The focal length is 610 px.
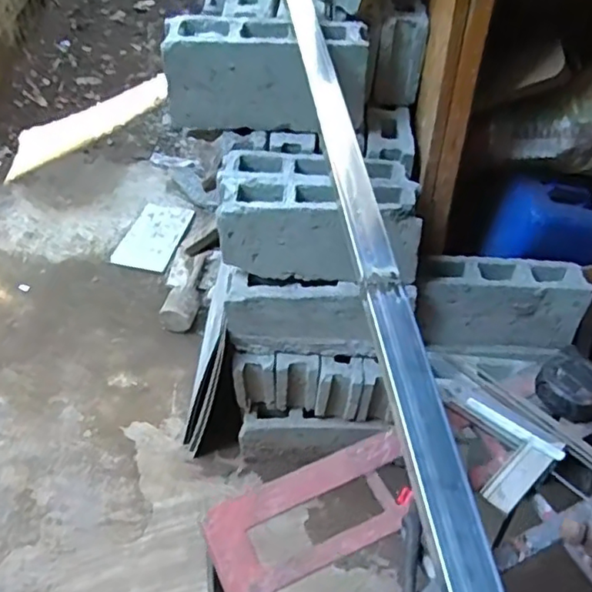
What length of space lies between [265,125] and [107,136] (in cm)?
168.2

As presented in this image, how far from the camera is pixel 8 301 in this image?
79.30 inches

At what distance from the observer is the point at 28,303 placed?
79.16 inches

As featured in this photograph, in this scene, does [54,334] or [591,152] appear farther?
[54,334]

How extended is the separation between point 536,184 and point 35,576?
145.2 cm

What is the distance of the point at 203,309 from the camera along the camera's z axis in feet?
6.471

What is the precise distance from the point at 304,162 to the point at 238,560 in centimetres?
85.1

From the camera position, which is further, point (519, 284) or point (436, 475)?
point (519, 284)

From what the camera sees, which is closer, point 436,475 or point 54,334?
point 436,475

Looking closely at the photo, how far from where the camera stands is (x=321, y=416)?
1.490m

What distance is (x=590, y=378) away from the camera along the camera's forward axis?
2.350ft

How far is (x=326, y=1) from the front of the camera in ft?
3.971

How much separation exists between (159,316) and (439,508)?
58.74 inches

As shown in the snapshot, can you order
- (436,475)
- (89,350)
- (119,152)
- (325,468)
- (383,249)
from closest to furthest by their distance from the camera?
(436,475)
(325,468)
(383,249)
(89,350)
(119,152)

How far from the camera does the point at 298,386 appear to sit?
57.05 inches

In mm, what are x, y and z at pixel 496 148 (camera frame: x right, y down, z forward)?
(439, -324, 1330)

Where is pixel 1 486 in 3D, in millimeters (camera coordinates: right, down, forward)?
(-754, 490, 1558)

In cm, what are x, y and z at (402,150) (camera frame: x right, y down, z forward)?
(22.1, -30.2, 126.7)

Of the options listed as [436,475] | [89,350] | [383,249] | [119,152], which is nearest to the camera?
[436,475]

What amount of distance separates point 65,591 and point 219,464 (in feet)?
1.503

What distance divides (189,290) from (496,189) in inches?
40.56

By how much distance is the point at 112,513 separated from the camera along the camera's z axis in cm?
152.1

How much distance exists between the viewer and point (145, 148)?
8.669ft
